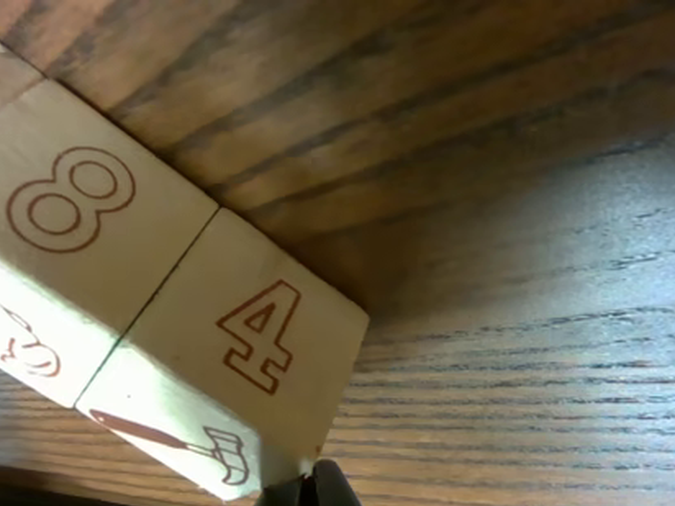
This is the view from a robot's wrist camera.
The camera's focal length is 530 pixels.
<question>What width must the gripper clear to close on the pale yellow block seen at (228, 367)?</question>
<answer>around 3 cm</answer>
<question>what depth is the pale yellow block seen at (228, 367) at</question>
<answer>around 7 cm</answer>
